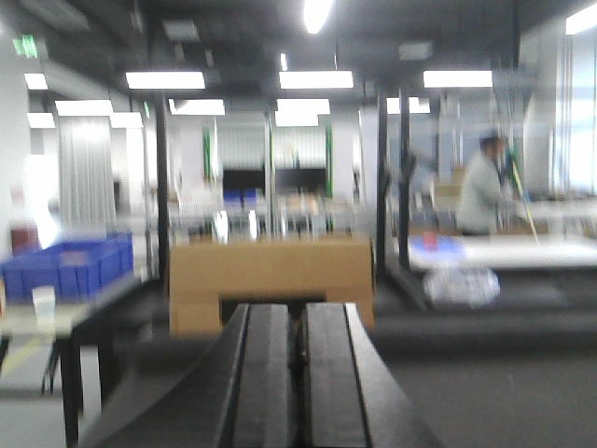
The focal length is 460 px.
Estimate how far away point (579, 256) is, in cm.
219.7
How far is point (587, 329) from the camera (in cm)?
102.0
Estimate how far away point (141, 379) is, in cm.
96.7
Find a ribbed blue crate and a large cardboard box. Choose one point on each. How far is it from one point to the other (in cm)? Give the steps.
Ribbed blue crate: at (79, 268), depth ≈ 154.6 cm
Large cardboard box: at (330, 270), depth ≈ 102.6 cm
Offset in the image plane ≈ 79.1 cm
Depth offset = 154.6 − 102.6 = 52.0 cm
Distance = √(offset in the image plane² + depth offset²) = √(79.1² + 52.0²) = 94.7 cm
